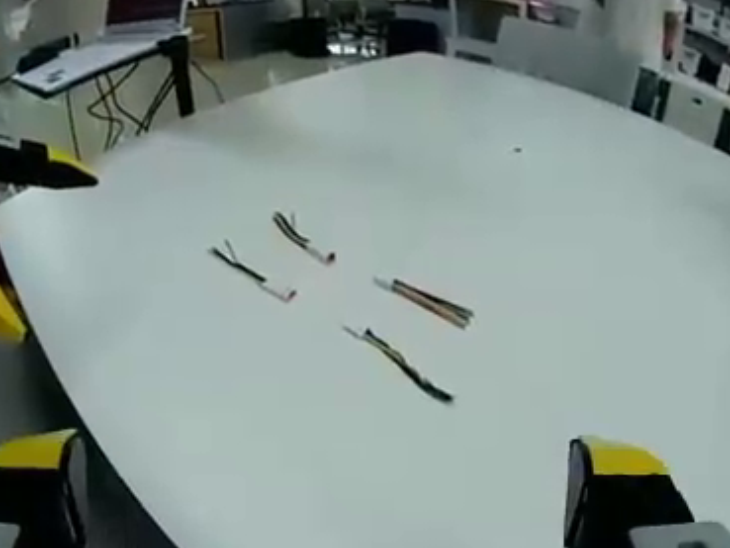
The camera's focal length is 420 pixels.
(1) distance from the spot at pixel (260,105) to the stand seen at (182,76)? Give it in centimetres.
Solution: About 23 cm.
(2) What depth would a depth sensor at the camera report for the spot at pixel (260,105)? Give it in centimetres.
Solution: About 69 cm.
(3) In this photo, does the spot at pixel (634,78) lie less than 64 cm from the point the shot was taken from? Yes or no?
Solution: No.
(4) Between the spot at pixel (634,78) and the spot at pixel (638,163), how far is it? Give it in centimetres.
Solution: About 52 cm.
